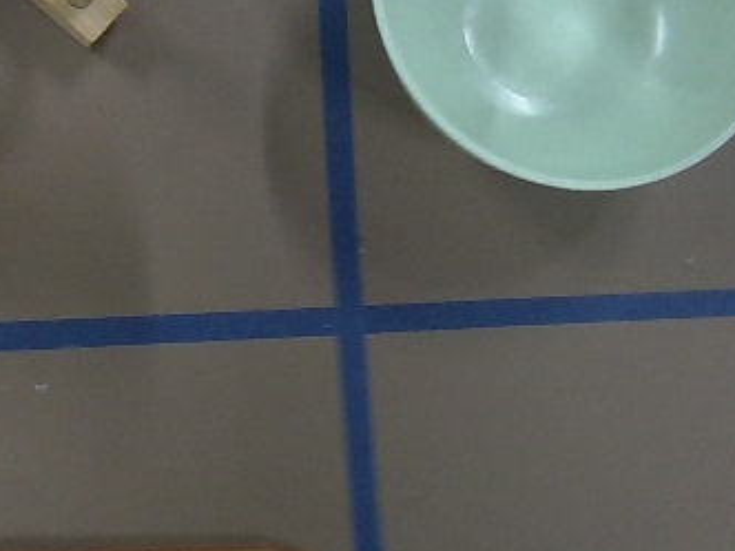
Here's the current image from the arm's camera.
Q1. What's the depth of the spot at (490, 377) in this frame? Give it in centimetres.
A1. 37.0 centimetres

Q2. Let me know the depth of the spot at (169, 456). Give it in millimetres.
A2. 355 millimetres

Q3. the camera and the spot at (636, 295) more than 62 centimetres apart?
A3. no

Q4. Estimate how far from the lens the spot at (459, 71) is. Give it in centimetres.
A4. 35.4 centimetres

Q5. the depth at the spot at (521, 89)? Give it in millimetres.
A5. 362 millimetres

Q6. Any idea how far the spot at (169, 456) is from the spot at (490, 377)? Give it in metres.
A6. 0.117 metres

